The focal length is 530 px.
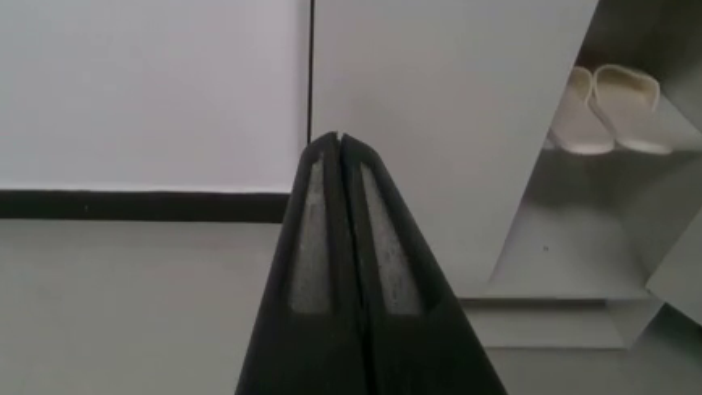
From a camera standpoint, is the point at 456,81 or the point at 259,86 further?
the point at 259,86

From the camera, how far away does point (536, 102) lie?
0.55m

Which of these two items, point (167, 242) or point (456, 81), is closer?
point (456, 81)

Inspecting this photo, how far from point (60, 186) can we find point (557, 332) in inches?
35.37

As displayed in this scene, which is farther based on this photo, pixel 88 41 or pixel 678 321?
pixel 678 321

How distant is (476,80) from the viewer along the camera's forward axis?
0.52 m

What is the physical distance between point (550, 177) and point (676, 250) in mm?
261

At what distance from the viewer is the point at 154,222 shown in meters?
1.00

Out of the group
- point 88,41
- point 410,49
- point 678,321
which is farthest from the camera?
point 678,321

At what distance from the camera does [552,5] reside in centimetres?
47.4

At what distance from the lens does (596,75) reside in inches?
28.32

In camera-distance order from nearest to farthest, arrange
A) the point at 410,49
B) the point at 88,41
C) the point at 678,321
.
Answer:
the point at 410,49, the point at 88,41, the point at 678,321

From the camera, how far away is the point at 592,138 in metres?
0.66

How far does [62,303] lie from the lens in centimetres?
85.9

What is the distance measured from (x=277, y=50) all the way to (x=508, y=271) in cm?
47.3

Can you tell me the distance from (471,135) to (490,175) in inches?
2.64

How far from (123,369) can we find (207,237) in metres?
0.28

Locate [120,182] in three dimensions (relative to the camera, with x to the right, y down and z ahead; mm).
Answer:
(-425, -28, 937)

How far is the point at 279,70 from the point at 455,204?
0.36 metres

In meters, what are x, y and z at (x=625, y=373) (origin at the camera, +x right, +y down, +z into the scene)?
(0.424, 0.273, 0.882)

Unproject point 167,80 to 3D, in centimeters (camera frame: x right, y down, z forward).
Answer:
(-29.0, -18.5, 80.4)

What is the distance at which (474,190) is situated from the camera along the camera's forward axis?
2.044ft

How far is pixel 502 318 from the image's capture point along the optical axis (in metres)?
0.90
